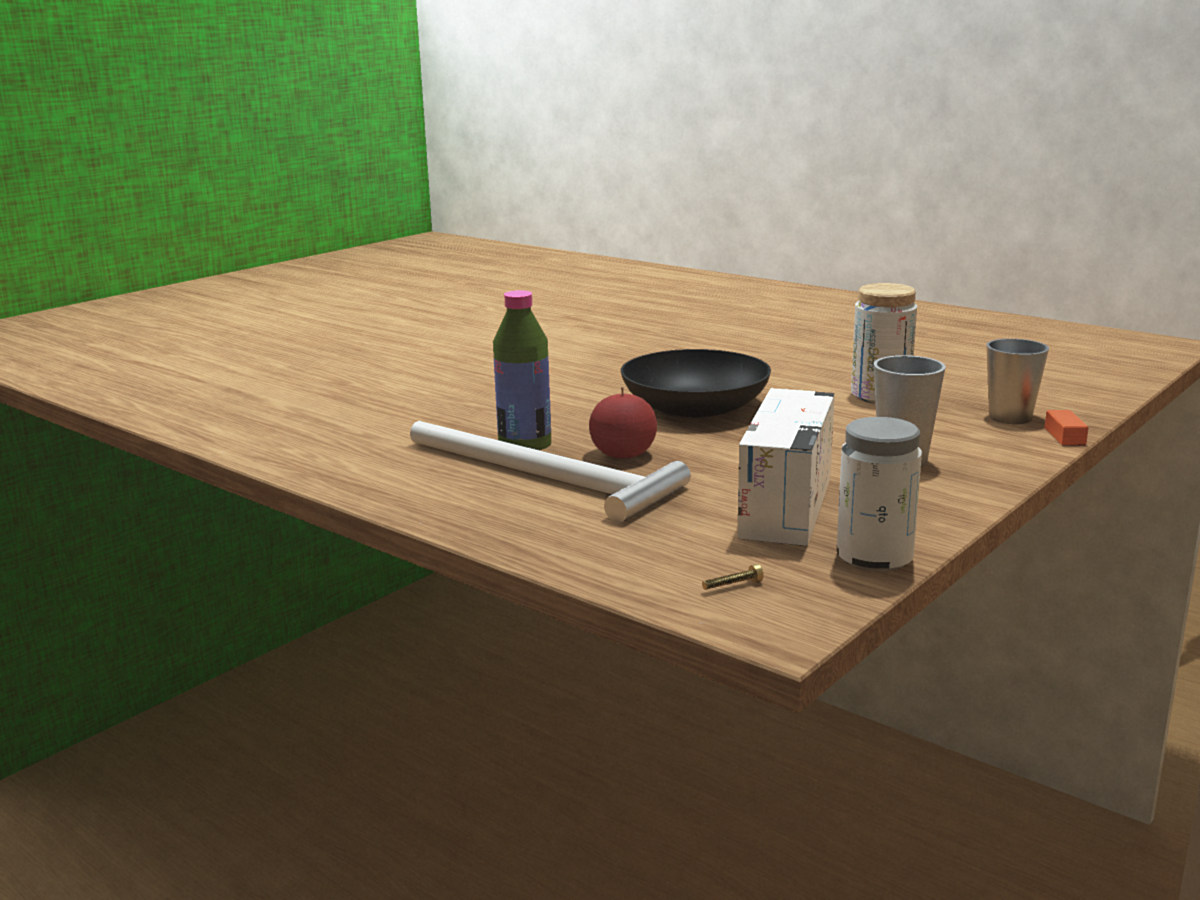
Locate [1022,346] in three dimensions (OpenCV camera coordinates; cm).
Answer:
(48.6, -11.9, 139.0)

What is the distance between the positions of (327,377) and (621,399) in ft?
1.672

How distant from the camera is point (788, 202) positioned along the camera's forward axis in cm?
204.1

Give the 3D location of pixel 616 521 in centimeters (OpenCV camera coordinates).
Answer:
(1.6, 6.7, 113.5)

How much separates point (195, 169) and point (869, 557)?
5.263ft

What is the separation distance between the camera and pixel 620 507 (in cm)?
112.7

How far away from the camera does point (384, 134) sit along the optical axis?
8.117 feet

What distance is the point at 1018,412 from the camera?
53.68 inches

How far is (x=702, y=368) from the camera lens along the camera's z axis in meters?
1.515

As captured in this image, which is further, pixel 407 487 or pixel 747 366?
pixel 747 366

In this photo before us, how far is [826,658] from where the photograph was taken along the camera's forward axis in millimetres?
896

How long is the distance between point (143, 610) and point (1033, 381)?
5.483 feet

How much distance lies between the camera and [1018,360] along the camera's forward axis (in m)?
1.336

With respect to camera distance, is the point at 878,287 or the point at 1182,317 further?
the point at 1182,317

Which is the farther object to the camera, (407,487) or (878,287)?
(878,287)

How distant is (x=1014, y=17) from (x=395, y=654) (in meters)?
1.649

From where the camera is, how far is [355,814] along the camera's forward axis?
200.6 centimetres
